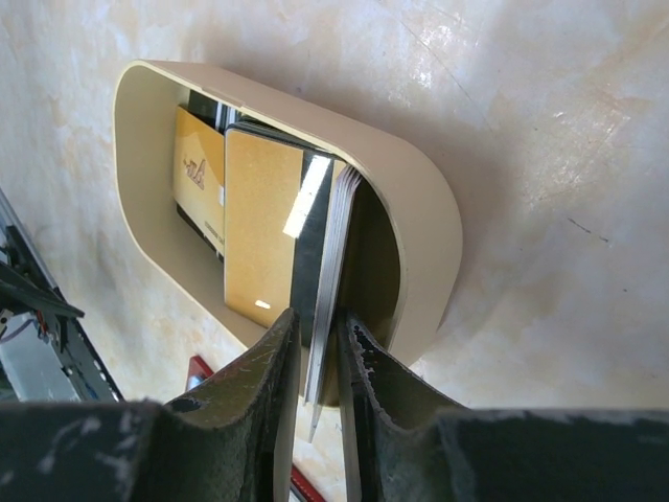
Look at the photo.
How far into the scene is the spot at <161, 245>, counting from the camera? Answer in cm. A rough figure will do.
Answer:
25 centimeters.
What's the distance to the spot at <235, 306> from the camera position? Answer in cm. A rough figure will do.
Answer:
21 centimeters.
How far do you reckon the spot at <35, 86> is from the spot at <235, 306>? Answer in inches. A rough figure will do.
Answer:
15 inches.
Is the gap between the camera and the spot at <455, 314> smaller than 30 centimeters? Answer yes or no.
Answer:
Yes.
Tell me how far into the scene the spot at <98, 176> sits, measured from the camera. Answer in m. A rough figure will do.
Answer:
0.38 meters.
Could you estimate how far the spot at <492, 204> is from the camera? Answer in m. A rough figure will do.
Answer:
0.15 meters.
